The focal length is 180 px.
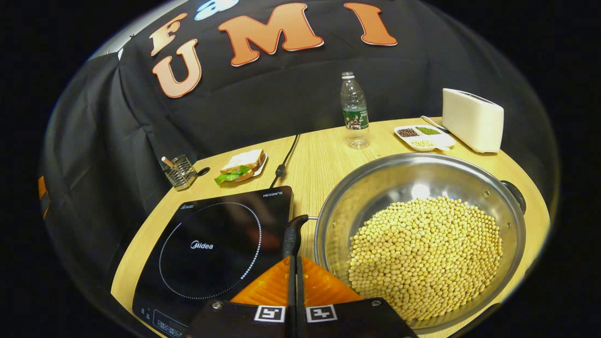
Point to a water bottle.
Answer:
[354, 111]

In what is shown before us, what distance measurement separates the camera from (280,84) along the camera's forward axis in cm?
57.6

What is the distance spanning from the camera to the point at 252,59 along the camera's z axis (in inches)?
19.96

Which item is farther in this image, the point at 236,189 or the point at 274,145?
the point at 274,145

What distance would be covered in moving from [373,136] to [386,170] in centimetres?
29.4

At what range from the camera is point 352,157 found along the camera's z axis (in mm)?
404

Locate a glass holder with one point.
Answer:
(179, 171)

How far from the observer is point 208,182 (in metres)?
0.446

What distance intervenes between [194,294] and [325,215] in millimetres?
197

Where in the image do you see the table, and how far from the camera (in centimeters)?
(320,162), 41.6 centimeters

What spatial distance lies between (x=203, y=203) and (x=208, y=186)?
157 millimetres

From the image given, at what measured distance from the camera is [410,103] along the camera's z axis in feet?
1.855

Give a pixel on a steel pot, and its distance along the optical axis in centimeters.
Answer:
(418, 179), 23.0 centimeters

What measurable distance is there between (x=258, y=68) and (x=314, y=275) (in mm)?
690

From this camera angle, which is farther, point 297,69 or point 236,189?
point 297,69

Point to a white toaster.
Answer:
[472, 120]

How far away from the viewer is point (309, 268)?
112 mm

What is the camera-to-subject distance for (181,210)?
11.06 inches

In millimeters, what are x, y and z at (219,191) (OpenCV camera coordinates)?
(-199, 59, 392)

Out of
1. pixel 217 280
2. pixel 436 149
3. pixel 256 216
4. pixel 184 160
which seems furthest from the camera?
pixel 184 160

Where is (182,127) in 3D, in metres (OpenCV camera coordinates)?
(-0.534, -0.229, 0.648)

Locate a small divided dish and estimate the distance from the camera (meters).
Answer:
(424, 135), 0.378 meters

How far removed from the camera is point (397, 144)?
15.93 inches
